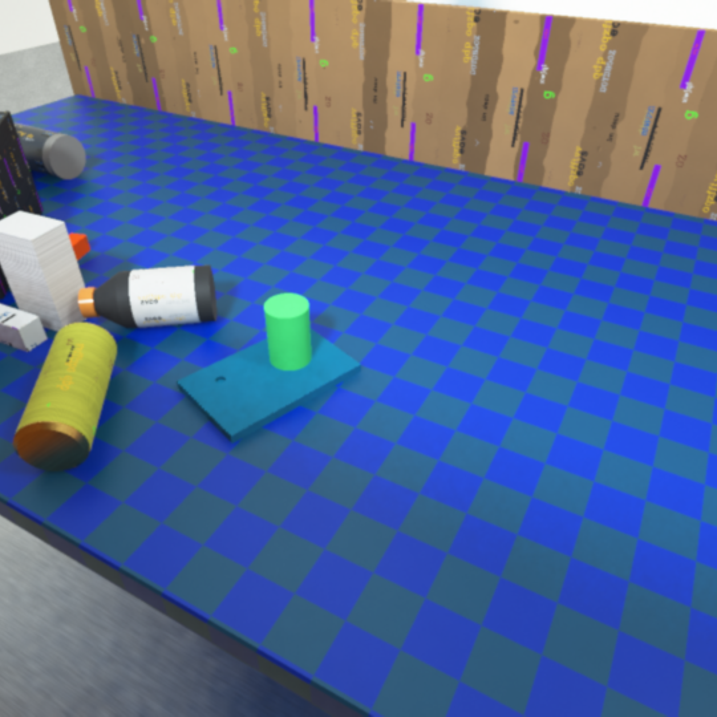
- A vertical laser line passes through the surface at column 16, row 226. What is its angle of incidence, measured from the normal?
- 0 degrees
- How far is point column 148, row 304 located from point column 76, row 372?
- 12 centimeters
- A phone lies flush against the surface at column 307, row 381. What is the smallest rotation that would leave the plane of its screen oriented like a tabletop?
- 0 degrees
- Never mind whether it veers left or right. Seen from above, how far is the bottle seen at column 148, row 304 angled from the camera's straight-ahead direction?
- 80 degrees
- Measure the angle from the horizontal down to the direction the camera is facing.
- 39 degrees
